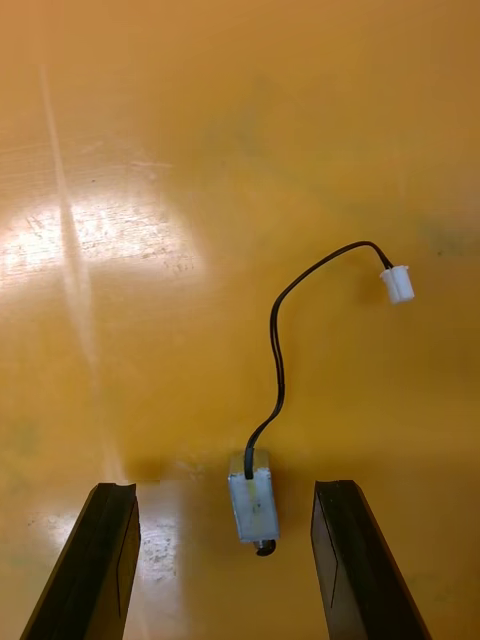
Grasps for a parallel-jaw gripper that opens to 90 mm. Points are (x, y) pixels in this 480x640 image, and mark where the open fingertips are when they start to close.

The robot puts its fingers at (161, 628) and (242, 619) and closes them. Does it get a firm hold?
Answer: No

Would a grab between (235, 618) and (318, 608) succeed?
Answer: No

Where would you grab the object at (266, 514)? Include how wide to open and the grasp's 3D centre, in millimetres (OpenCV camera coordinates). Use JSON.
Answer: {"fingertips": [[195, 492], [315, 481]], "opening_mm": 34, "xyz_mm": [7, 49, 109]}

